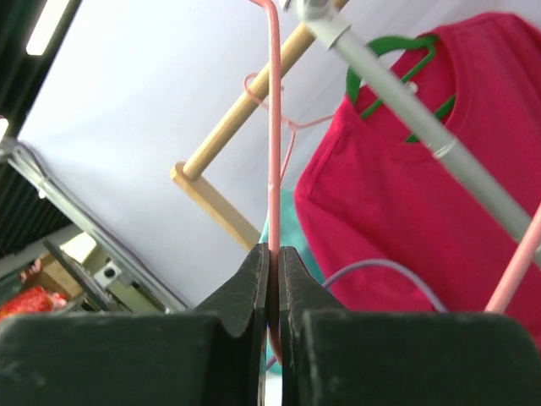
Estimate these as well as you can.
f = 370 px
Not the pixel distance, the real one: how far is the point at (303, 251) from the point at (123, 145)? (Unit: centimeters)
48.1 centimeters

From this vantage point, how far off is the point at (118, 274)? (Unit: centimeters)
82.7 centimeters

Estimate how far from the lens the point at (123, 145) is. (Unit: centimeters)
74.4 centimeters

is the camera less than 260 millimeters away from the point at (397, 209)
No

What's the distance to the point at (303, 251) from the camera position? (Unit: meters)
0.447 meters

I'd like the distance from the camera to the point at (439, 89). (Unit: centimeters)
46.6 centimeters

